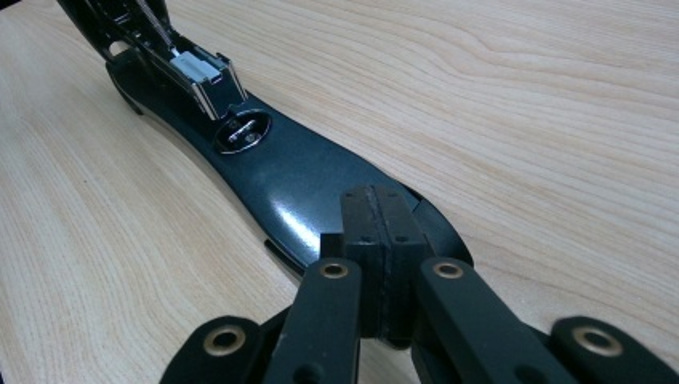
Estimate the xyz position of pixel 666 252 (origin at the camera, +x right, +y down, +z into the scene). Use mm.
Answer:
(104, 19, 109)

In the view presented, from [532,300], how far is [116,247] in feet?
0.527

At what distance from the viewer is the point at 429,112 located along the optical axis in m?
0.163

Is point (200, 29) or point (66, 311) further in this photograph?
point (200, 29)

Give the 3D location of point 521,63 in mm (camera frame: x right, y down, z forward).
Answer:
(92, -65, 173)

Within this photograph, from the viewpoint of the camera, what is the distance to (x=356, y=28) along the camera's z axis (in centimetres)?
22.0

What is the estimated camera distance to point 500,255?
0.385 ft

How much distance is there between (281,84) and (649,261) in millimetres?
179

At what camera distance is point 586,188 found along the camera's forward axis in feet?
0.416

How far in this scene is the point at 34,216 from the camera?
0.547 ft

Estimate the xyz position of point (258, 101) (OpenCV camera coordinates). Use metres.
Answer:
(-0.038, -0.043, 0.165)

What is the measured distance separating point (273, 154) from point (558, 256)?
0.361ft

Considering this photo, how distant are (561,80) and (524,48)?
3.0cm

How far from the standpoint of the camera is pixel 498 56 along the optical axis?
18.0 centimetres

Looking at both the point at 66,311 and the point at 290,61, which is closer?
the point at 66,311

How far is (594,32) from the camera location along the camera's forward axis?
0.584 feet

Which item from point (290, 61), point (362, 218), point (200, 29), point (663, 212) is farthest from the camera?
point (200, 29)

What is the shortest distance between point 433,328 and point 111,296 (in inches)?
5.01

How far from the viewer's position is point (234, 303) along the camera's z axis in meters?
0.123

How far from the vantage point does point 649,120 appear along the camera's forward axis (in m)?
0.140

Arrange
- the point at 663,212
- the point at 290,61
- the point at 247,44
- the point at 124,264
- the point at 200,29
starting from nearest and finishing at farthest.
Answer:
the point at 663,212, the point at 124,264, the point at 290,61, the point at 247,44, the point at 200,29

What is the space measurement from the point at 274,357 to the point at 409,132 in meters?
0.127

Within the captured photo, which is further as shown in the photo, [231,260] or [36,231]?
[36,231]
